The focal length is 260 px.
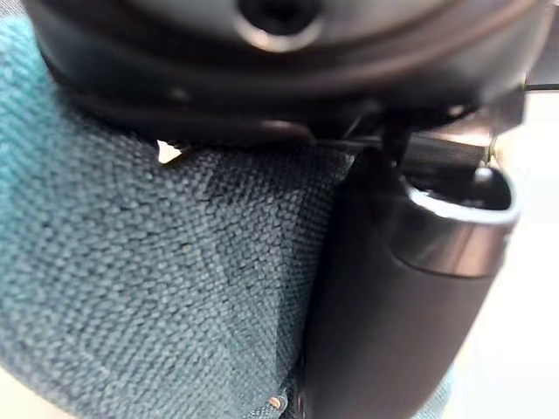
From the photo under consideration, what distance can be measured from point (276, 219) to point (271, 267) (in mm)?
12

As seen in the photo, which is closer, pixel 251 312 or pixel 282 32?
pixel 282 32

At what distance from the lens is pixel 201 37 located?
0.04 m

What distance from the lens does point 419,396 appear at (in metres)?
0.07

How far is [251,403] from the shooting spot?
0.08m

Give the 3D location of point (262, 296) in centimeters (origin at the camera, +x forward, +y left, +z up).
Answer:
(6.7, 0.7, -1.8)

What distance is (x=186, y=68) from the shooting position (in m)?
0.05

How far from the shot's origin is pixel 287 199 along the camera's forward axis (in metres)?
0.07

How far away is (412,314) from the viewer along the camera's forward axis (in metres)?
0.06

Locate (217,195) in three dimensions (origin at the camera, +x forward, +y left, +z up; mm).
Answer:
(61, 17, 7)

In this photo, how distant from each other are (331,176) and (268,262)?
0.090ft

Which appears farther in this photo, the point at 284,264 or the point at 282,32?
the point at 284,264

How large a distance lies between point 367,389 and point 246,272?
0.04 m

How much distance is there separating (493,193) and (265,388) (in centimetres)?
7.8

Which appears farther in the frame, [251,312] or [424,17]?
[251,312]

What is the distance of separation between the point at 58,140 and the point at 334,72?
0.06 meters

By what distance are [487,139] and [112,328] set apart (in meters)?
0.09

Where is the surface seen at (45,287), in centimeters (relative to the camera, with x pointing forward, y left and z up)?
(5.1, 4.8, -1.2)

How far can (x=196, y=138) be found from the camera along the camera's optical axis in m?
0.06

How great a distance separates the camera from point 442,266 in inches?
2.09

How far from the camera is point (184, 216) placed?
6.0cm
